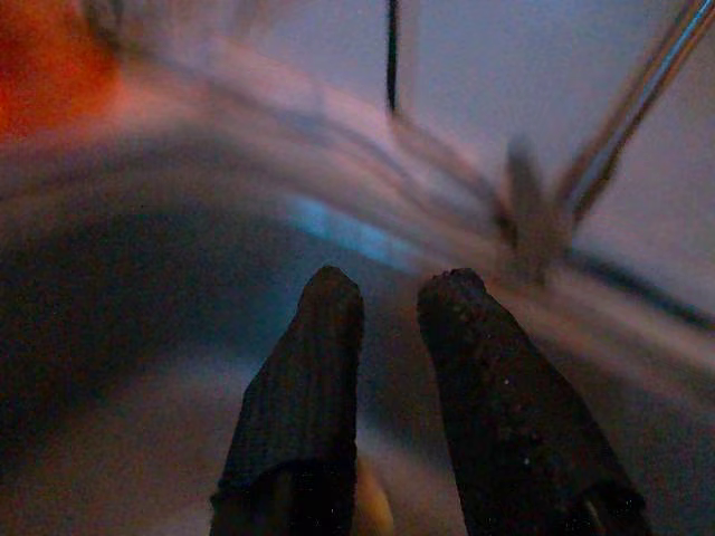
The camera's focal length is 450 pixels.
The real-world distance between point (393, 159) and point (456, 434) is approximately 29.9 centimetres.
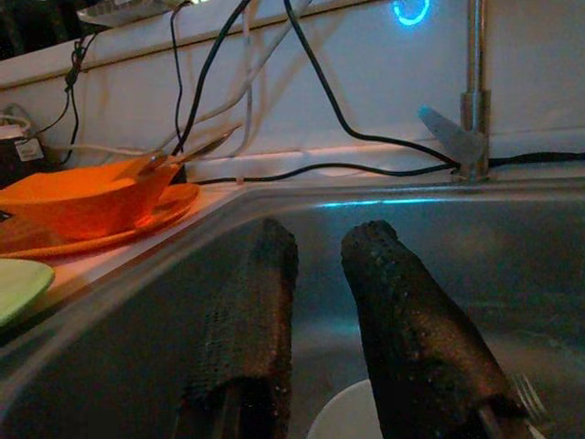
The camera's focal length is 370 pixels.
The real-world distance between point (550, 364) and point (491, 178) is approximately 18.8 centimetres.
